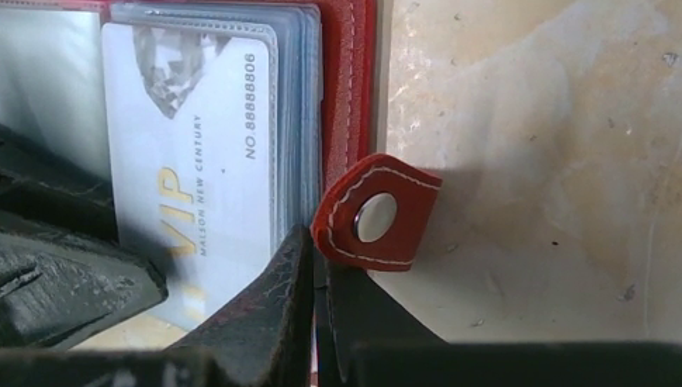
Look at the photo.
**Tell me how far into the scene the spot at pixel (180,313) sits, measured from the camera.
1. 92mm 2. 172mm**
2.

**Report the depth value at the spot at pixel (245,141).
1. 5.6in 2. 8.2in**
1.

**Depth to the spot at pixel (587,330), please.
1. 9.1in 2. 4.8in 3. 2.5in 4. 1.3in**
2.

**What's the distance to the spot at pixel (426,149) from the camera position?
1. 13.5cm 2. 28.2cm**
1.

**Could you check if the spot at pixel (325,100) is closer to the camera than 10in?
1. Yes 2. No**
1.

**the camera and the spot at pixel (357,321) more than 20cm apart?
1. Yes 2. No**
2.

